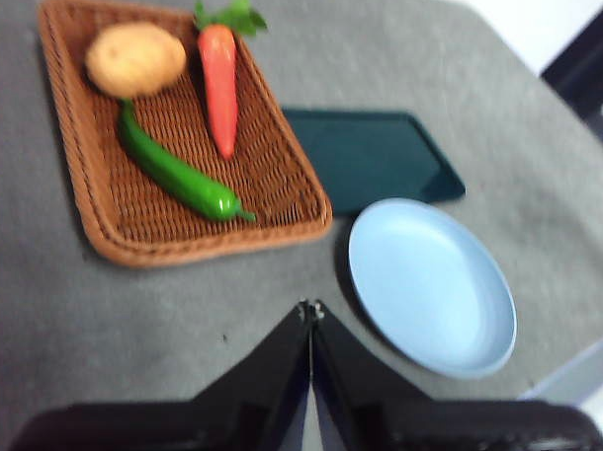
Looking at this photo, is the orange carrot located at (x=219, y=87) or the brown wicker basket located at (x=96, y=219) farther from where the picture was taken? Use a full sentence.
Of the orange carrot located at (x=219, y=87) and the brown wicker basket located at (x=96, y=219), the more remote from the camera is the orange carrot.
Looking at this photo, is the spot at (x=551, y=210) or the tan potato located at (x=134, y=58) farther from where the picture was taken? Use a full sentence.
Of the spot at (x=551, y=210) and the tan potato located at (x=134, y=58), the more remote from the camera is the spot at (x=551, y=210).
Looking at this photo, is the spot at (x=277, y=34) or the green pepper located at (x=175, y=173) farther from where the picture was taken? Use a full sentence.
Of the spot at (x=277, y=34) and the green pepper located at (x=175, y=173), the more remote from the camera is the spot at (x=277, y=34).
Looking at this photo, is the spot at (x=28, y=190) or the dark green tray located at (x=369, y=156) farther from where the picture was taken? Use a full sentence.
Of the spot at (x=28, y=190) and the dark green tray located at (x=369, y=156), the more remote from the camera is the dark green tray located at (x=369, y=156).
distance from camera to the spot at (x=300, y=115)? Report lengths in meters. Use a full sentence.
Relative to the camera, the spot at (x=300, y=115) sits at a depth of 0.539 m.
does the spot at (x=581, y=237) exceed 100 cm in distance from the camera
nope
